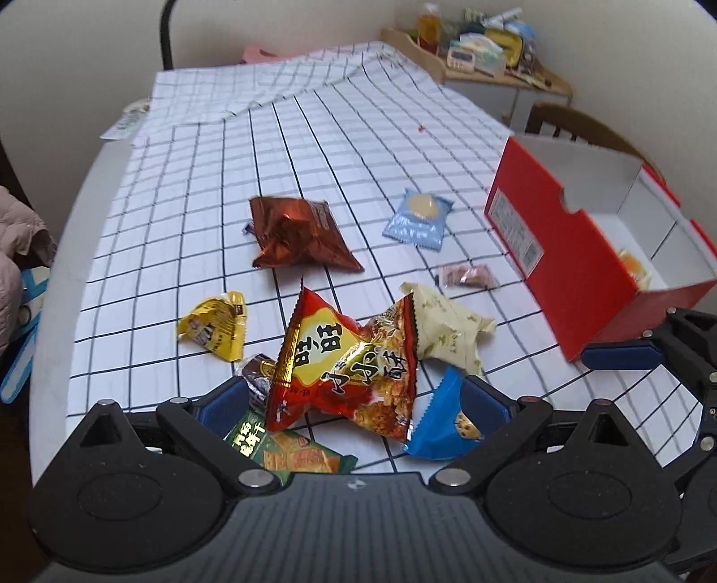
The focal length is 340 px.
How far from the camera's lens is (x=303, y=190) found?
388mm

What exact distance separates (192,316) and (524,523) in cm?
23.7

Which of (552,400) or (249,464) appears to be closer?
(249,464)

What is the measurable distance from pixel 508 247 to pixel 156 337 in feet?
1.194

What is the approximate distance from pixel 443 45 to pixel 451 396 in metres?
0.995

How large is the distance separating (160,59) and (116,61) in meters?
0.134

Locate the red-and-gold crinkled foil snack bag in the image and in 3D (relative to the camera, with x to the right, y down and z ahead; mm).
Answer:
(345, 364), at (-6, 38, 191)

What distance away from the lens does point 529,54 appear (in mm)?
823

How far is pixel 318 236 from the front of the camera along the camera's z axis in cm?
27.5

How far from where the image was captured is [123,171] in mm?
422

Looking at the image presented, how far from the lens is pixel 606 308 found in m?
0.209

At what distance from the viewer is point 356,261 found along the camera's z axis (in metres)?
0.309

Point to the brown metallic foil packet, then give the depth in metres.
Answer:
(295, 233), 0.272 metres

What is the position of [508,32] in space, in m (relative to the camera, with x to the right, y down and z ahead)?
(0.510, -0.887, 0.765)

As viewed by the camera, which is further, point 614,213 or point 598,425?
point 614,213

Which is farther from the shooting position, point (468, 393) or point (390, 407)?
point (390, 407)

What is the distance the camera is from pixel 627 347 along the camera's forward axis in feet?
0.493

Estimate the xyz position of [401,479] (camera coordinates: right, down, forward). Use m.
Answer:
(0.009, 0.036, 0.060)

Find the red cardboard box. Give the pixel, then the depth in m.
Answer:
(560, 251), 0.256 m

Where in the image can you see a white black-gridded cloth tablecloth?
(359, 134)

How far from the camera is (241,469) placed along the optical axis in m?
0.062
